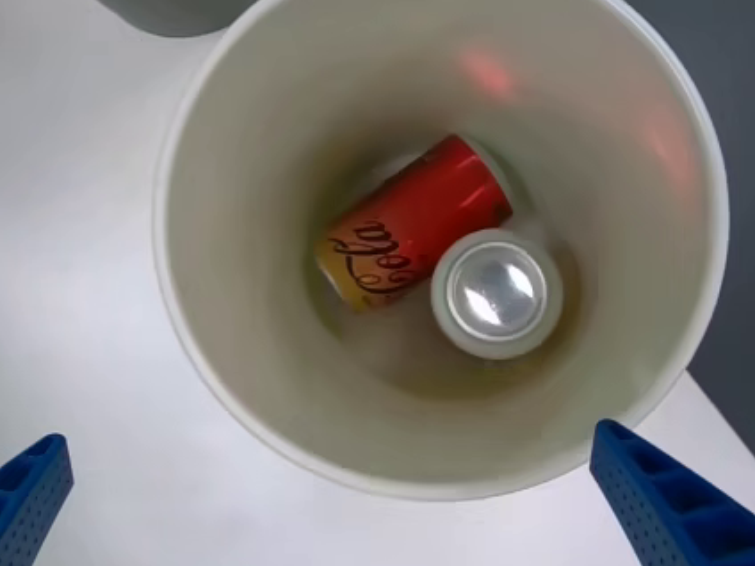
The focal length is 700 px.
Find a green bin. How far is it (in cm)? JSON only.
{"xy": [362, 56], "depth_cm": 32.9}
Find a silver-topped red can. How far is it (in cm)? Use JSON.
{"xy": [492, 287], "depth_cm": 35.4}
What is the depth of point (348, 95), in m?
0.362
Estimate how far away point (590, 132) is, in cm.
32.0
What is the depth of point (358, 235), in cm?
42.5
